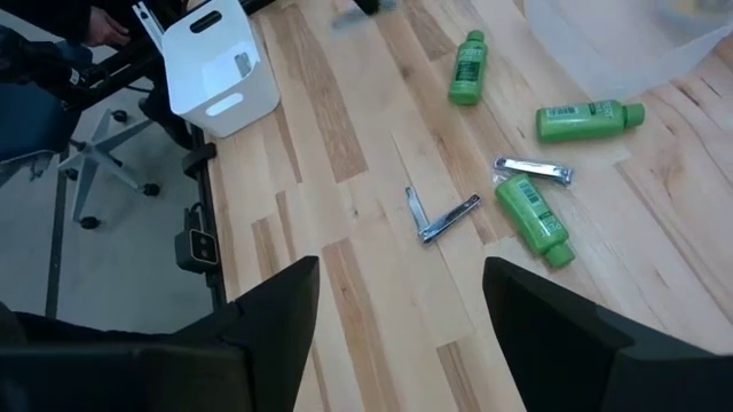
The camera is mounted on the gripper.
The breadth of the green tube @ (545, 235) is about 1.4 inches.
Taking depth into account, the green tube @ (545, 235) and the white bin @ (212, 72) are 22.5 inches apart.
The longest visible dimension of the green tube @ (545, 235) is 3.9 inches.
Between the green tube @ (545, 235) and the white bin @ (212, 72), the greater distance from the camera belongs to the white bin.
